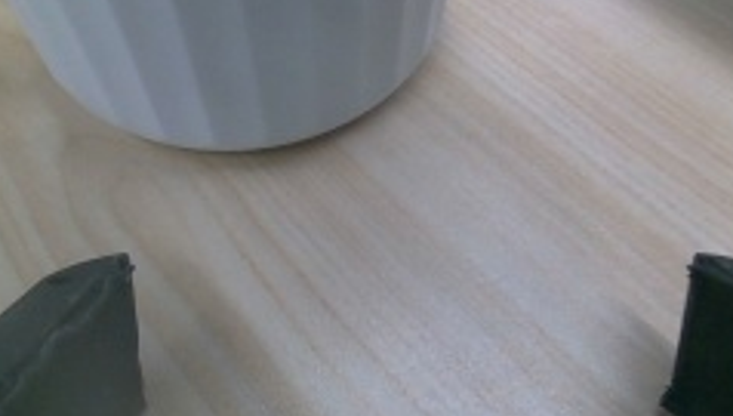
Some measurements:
the spot at (525, 20) depth from viewpoint	5.7 inches.
distance from the spot at (7, 411) to the mug seen at (235, 7)	2.3 inches.
depth to the spot at (364, 392)	4.0 inches.
